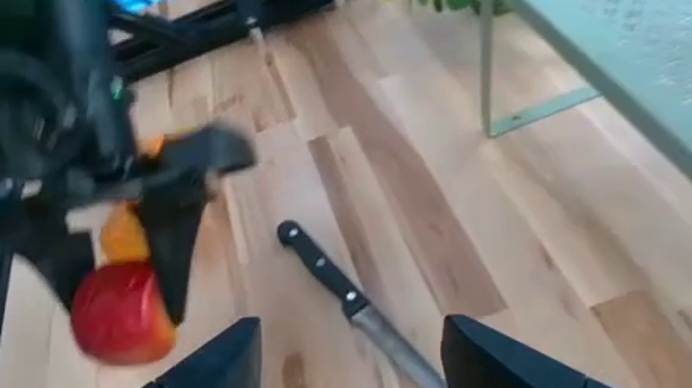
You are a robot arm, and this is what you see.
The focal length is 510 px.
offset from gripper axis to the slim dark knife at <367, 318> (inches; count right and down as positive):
(+1.1, +4.6)
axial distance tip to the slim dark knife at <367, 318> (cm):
22.3
